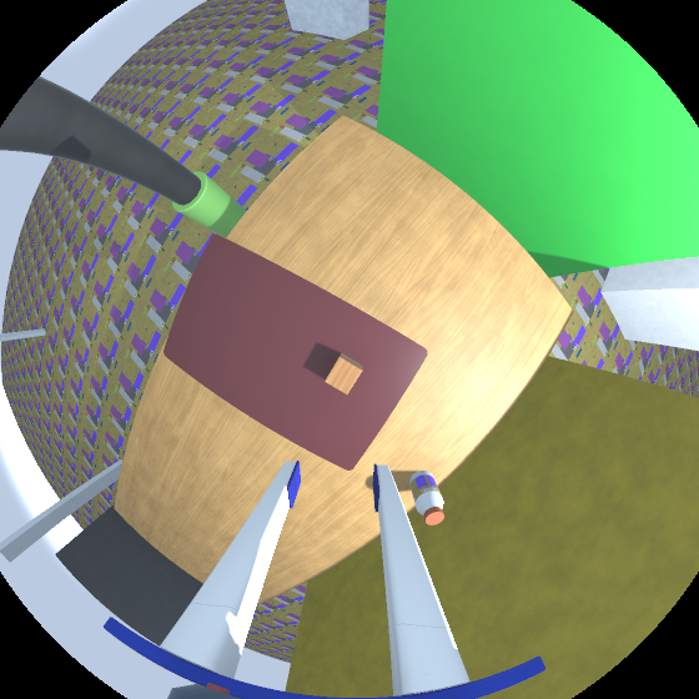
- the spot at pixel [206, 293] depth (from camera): 39.7 centimetres
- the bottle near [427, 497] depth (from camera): 34.7 centimetres
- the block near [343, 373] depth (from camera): 36.3 centimetres
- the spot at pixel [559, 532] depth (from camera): 28.3 centimetres
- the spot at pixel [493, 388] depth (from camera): 40.0 centimetres
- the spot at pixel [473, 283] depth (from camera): 38.0 centimetres
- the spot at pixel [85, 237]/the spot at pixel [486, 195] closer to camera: the spot at pixel [486, 195]
